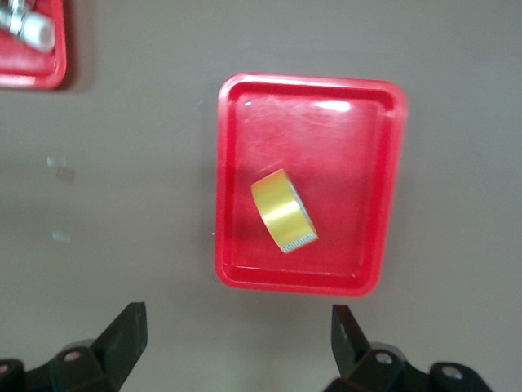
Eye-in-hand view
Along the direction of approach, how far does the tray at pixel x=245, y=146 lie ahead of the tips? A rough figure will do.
34 centimetres.
